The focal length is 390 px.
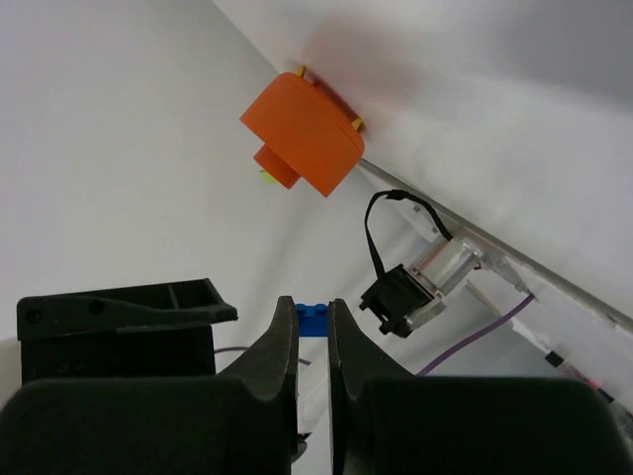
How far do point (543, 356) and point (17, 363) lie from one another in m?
1.10

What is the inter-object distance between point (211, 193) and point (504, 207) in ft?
1.84

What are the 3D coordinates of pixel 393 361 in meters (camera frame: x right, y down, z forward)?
(0.015, 0.026, 0.083)

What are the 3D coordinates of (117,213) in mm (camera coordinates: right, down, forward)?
(-373, -53, 698)

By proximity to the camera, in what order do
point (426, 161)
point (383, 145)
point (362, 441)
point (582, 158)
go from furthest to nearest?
point (383, 145) → point (426, 161) → point (582, 158) → point (362, 441)

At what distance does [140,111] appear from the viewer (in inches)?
25.25

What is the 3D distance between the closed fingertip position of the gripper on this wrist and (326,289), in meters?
0.79

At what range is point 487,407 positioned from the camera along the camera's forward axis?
3.2 centimetres

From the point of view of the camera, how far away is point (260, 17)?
40.7 cm

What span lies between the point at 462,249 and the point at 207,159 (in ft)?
1.55

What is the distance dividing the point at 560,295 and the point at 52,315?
16.45 inches

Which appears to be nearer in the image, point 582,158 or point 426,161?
point 582,158

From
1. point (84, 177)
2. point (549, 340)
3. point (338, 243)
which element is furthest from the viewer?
point (338, 243)

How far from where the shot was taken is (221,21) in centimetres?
61.6

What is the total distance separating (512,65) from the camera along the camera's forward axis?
0.16 meters

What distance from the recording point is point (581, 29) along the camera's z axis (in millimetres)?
118

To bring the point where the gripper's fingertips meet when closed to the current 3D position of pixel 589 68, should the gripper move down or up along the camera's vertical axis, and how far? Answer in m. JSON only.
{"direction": "up", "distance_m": 0.079}

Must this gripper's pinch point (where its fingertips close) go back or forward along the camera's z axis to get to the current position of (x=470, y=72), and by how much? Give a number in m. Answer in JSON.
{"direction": "forward", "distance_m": 0.037}

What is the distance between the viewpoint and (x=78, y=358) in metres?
0.22

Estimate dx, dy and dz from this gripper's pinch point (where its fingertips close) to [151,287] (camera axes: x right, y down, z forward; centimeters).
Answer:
(-10.1, 0.6, 8.6)

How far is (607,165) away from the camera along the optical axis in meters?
0.16

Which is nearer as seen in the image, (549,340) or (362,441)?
(362,441)

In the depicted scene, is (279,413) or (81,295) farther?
(81,295)

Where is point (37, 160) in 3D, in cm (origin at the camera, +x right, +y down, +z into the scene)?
(-46.4, -13.2, 62.2)

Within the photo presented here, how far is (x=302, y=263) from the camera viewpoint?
2.873ft

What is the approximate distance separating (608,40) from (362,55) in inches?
7.39

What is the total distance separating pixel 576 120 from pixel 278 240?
706 millimetres
